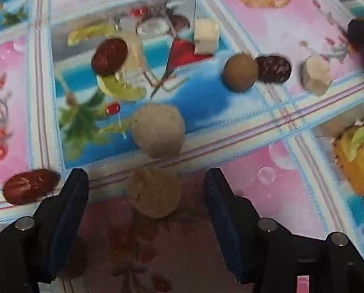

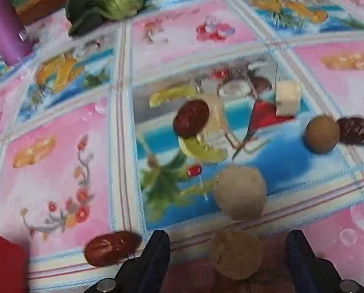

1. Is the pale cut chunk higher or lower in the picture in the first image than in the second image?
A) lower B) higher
B) higher
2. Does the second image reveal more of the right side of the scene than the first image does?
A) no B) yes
A) no
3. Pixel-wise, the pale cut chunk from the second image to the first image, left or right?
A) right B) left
B) left
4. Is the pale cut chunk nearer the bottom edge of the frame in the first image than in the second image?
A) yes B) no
B) no
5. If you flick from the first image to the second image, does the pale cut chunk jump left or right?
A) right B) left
A) right
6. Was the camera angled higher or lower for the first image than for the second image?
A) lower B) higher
A) lower
